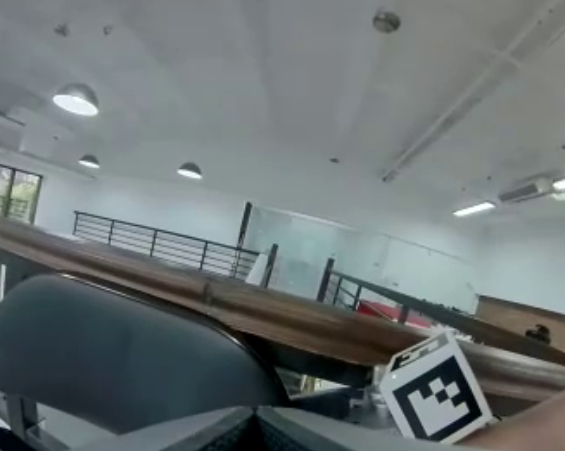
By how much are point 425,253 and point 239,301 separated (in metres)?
7.397

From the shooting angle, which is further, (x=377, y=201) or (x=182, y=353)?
(x=377, y=201)

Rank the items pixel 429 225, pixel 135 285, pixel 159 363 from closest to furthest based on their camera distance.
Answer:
pixel 159 363, pixel 135 285, pixel 429 225

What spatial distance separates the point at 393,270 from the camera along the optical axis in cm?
656.0

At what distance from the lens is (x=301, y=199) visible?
21.854ft

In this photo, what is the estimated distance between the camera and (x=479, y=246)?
6498 mm

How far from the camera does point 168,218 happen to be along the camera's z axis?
672.9cm

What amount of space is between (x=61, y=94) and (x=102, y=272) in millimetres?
3083

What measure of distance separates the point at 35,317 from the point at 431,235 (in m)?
7.643

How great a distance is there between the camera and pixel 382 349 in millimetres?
241

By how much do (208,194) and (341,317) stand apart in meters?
6.908

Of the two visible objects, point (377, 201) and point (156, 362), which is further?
point (377, 201)

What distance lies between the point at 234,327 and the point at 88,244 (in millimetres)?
219

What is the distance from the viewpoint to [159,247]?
6.619 meters

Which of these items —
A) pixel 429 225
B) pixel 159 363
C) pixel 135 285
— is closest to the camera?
pixel 159 363

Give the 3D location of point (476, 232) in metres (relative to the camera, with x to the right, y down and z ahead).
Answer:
(5.337, -0.029, 6.563)

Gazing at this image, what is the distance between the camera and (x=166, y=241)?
664.9 centimetres

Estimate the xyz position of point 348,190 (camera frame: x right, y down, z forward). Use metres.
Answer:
(1.659, -0.898, 6.740)

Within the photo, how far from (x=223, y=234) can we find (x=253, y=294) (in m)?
6.583

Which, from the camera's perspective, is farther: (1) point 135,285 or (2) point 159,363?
(1) point 135,285

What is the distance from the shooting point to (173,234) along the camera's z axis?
6642 millimetres

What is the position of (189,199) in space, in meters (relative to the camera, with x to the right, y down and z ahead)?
(-2.462, -0.752, 6.794)

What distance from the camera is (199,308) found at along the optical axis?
0.254m
